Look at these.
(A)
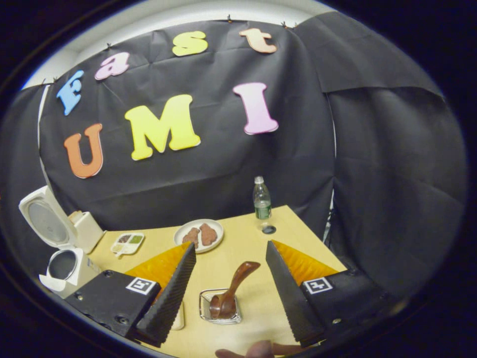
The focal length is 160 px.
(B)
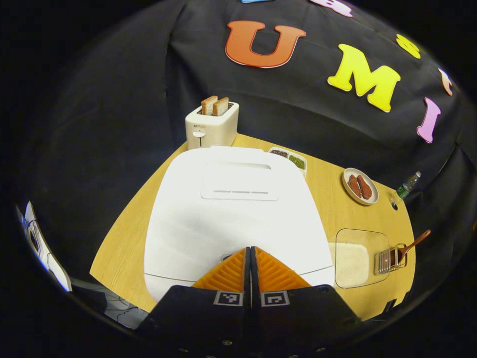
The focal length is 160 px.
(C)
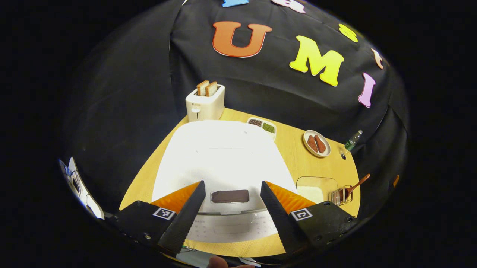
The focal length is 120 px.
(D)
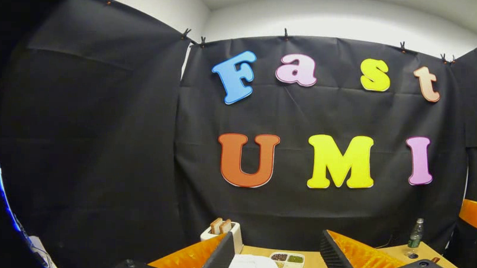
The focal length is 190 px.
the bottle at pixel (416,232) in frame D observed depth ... 0.392 meters.
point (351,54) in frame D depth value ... 0.831 meters.
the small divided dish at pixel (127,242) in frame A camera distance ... 0.525 meters.
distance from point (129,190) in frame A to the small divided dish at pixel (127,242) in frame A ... 0.306 meters.
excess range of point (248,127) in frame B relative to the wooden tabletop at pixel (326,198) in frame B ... 0.235 meters.
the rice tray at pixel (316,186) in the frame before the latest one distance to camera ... 0.349 meters.
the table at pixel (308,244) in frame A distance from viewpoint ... 0.436 meters.
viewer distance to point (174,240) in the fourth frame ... 0.830 meters.
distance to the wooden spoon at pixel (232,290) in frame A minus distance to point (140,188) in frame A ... -0.466 meters.
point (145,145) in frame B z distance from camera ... 0.645 meters.
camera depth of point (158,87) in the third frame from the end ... 0.514 meters.
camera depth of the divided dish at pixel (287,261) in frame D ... 0.576 meters.
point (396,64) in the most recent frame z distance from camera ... 0.727 meters.
